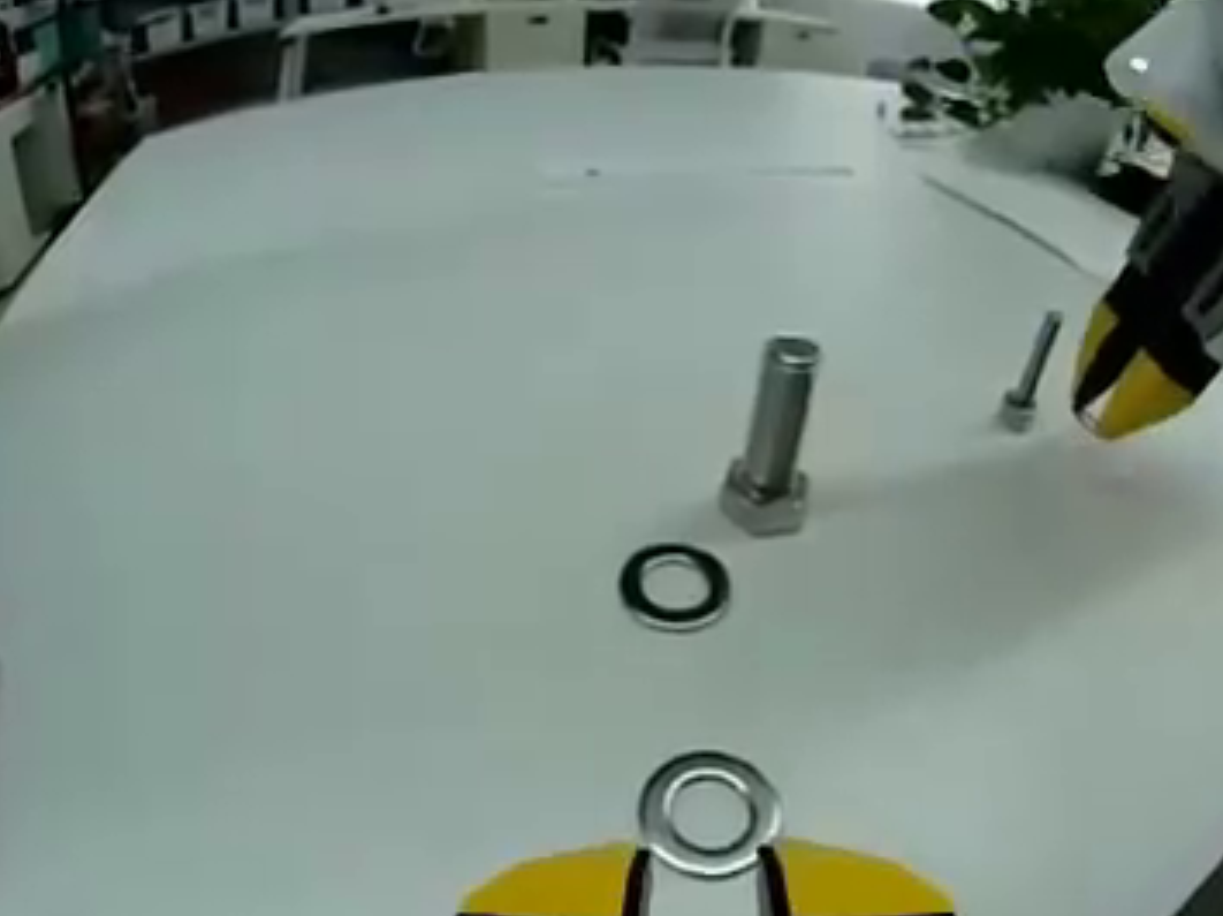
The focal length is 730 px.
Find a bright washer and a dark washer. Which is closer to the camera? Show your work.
Bright washer: at (713, 807), depth: about 18.5 cm
Dark washer: at (675, 585), depth: about 23.9 cm
Depths: 18.5 < 23.9
Answer: bright washer
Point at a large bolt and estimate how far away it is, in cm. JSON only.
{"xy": [775, 433], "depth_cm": 23.9}
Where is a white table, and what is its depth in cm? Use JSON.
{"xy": [340, 378], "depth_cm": 30.7}
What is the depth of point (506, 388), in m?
0.312
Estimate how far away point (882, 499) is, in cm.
28.3
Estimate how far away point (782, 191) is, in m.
0.556
